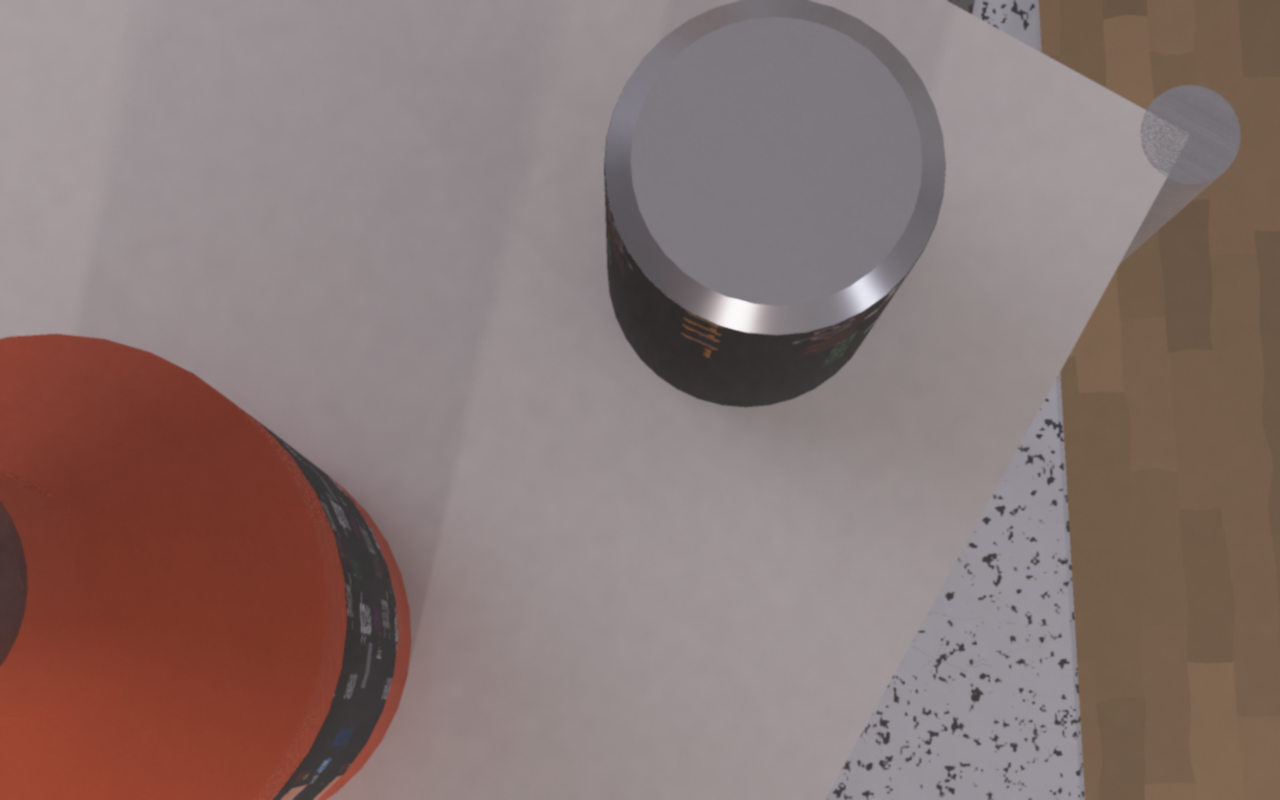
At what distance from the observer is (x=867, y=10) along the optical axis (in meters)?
0.647

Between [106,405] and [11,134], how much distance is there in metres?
0.226

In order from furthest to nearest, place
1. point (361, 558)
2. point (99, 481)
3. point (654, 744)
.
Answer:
point (654, 744) → point (361, 558) → point (99, 481)

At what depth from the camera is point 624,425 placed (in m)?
0.640

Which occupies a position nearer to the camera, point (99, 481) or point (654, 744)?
point (99, 481)

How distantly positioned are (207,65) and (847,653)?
0.169m

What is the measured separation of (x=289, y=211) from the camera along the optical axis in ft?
2.110

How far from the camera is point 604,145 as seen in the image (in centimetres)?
64.5

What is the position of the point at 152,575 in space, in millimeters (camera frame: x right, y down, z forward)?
(-60, 22, 410)

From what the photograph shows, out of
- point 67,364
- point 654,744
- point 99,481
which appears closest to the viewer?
point 99,481

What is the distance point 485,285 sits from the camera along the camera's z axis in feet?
2.106

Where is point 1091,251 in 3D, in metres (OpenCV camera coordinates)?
(0.088, -0.029, 0.643)

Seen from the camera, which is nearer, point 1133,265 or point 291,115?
point 291,115

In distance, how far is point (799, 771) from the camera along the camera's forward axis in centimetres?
63.4

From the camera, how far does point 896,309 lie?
642 mm

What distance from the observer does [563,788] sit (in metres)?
0.633

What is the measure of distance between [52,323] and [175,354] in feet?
0.081

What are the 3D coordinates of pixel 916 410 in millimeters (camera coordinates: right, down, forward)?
(54, 2, 640)

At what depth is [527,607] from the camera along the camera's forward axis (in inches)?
25.05

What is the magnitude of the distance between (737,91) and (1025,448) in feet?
2.267

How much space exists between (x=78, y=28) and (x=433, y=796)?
0.165m

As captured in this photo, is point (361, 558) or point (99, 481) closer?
point (99, 481)

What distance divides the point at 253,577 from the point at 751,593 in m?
0.216
